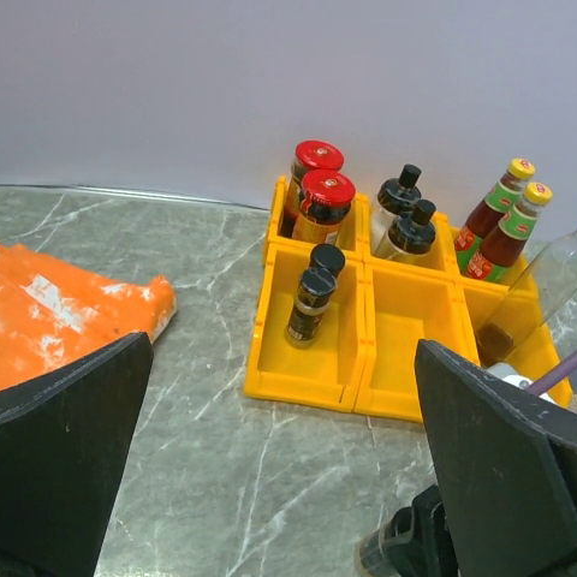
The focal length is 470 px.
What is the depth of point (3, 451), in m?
0.076
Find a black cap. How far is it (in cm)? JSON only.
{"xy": [328, 257], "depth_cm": 53.5}
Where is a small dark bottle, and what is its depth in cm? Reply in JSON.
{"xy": [411, 235], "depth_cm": 58.2}
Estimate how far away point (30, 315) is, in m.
0.489
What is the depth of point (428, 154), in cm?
69.2
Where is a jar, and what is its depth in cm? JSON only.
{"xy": [328, 192], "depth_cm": 55.8}
